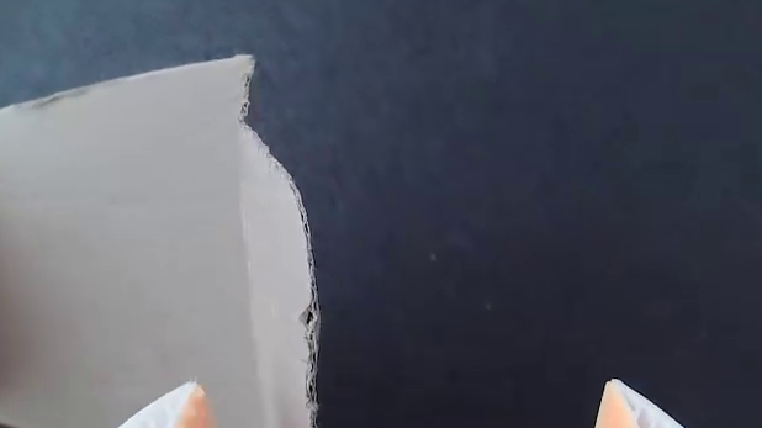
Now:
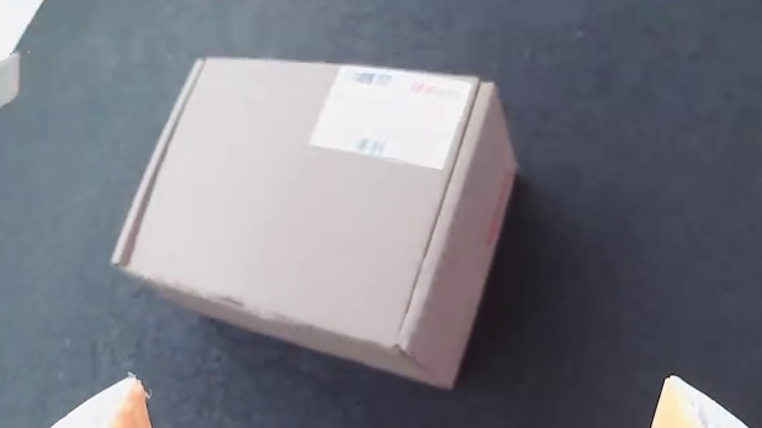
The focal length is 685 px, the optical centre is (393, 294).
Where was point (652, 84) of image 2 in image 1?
[611, 334]
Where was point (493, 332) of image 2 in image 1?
out of view
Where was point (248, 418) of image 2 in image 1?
out of view
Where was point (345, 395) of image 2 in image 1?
out of view
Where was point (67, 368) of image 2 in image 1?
out of view
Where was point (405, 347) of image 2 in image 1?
out of view
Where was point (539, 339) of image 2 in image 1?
out of view
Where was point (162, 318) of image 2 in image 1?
out of view
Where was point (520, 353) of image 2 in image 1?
out of view
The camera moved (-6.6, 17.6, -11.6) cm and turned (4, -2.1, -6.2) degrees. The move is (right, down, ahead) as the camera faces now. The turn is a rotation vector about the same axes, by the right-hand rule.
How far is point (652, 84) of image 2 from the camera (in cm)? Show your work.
In image 1: (611, 334)
Lens distortion: too large to triangulate
Estimated depth ≈ 37.7 cm
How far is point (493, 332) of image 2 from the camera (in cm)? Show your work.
In image 1: out of view, so can't triangulate
Estimated depth ≈ 36.1 cm
